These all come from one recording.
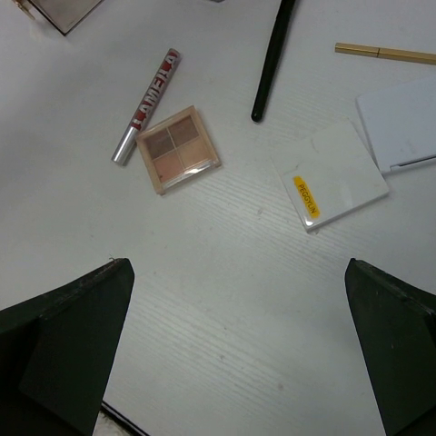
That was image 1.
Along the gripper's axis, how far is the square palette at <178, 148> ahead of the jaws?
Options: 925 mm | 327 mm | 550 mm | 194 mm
194 mm

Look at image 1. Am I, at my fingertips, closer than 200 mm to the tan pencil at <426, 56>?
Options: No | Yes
No

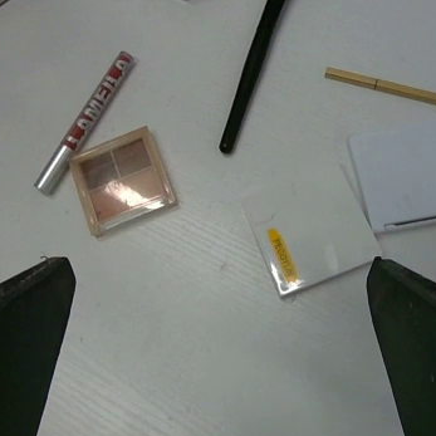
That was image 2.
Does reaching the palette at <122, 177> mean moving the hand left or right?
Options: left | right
left

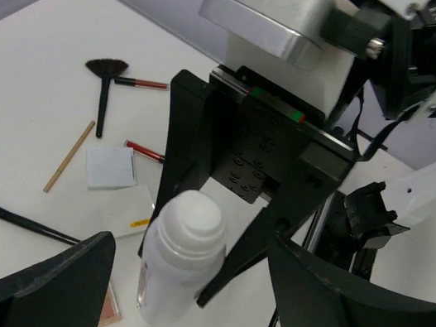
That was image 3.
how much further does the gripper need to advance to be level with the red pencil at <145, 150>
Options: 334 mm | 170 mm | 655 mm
334 mm

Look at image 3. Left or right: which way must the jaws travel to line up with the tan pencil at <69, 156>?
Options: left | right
left

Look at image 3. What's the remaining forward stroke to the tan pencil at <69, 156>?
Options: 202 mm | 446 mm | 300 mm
300 mm

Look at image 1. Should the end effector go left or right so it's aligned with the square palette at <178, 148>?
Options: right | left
left

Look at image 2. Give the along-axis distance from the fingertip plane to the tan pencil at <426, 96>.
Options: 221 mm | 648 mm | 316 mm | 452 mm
221 mm

